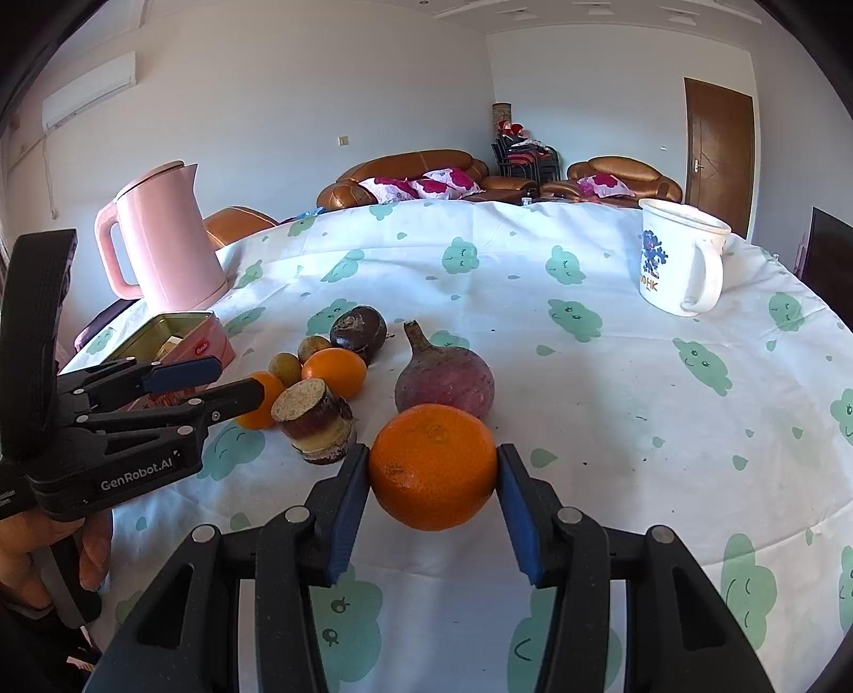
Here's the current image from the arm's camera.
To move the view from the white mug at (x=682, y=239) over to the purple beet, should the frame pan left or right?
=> left
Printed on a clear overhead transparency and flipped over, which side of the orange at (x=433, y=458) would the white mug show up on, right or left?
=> left
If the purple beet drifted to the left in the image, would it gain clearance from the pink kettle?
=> no
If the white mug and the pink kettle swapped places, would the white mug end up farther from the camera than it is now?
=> yes
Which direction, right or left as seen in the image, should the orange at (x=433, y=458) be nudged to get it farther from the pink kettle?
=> right
